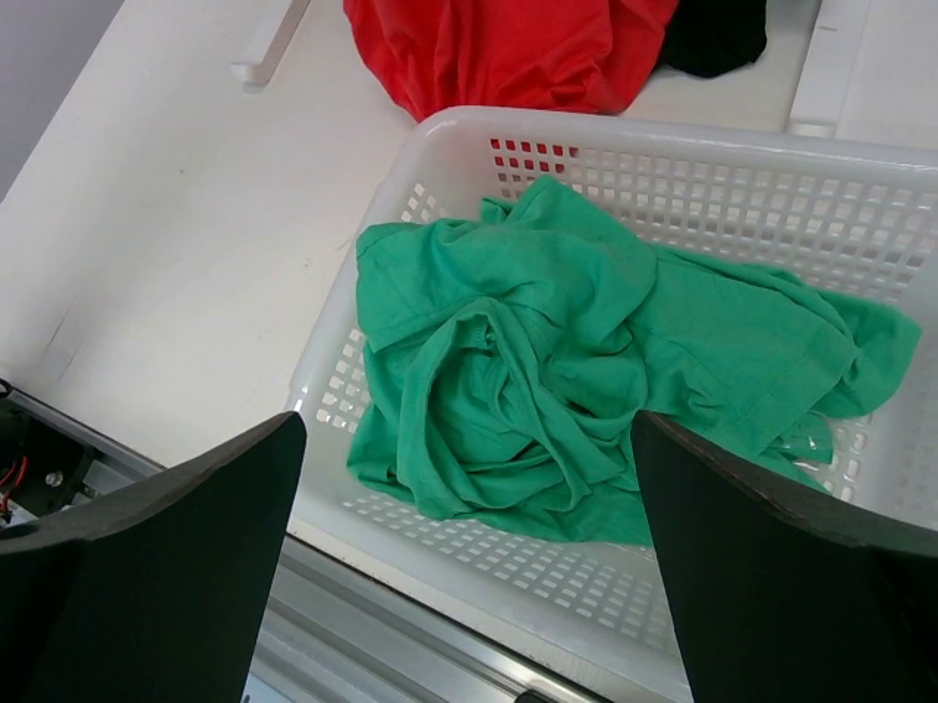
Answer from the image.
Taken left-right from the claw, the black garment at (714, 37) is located 18 cm right.
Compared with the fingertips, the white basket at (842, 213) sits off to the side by 20 cm right.
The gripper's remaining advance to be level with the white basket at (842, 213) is 17 cm.
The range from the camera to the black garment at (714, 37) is 42 cm.
